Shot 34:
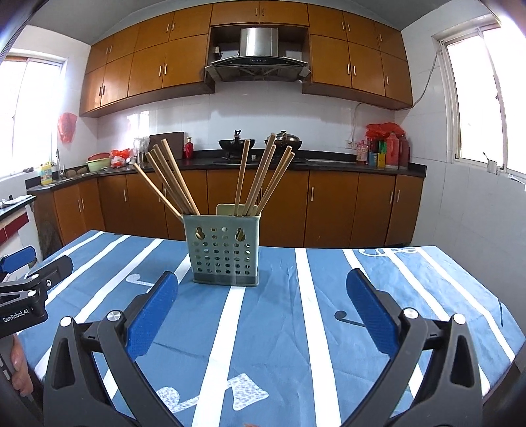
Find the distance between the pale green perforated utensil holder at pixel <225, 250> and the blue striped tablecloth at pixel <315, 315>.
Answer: The distance from the pale green perforated utensil holder at pixel <225, 250> to the blue striped tablecloth at pixel <315, 315> is 0.19 m.
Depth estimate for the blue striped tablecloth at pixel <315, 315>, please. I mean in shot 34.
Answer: Judging by eye, the blue striped tablecloth at pixel <315, 315> is 0.30 m from the camera.
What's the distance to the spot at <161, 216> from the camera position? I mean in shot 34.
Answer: The spot at <161, 216> has a depth from the camera of 1.56 m.
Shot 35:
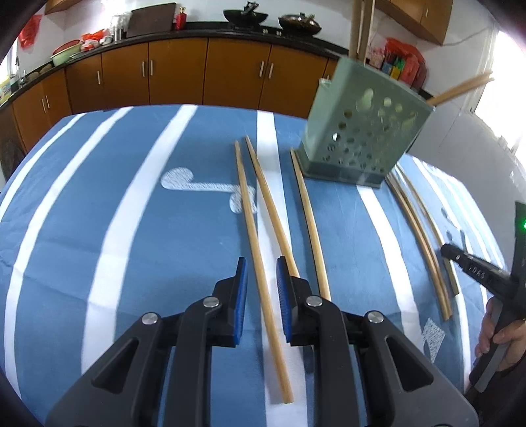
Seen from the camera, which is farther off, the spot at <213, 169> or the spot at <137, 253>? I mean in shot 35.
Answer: Comparing the spot at <213, 169> with the spot at <137, 253>, the object at greater depth is the spot at <213, 169>.
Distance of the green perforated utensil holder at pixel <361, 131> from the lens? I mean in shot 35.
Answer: Seen from the camera, the green perforated utensil holder at pixel <361, 131> lies at a depth of 0.18 m.
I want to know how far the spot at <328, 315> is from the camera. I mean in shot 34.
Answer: From the lens, the spot at <328, 315> is about 0.30 m away.
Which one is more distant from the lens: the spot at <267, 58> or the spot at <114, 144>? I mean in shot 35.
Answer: Checking the spot at <267, 58> against the spot at <114, 144>, the farther from the camera turns out to be the spot at <267, 58>.
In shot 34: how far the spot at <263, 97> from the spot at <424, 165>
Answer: In the real scene, the spot at <263, 97> and the spot at <424, 165> are separated by 1.72 m, point to point.
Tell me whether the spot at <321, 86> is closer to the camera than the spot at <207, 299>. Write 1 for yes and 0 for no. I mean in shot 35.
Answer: 0
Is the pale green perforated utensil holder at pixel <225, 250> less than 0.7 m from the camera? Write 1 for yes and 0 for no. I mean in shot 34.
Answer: 1
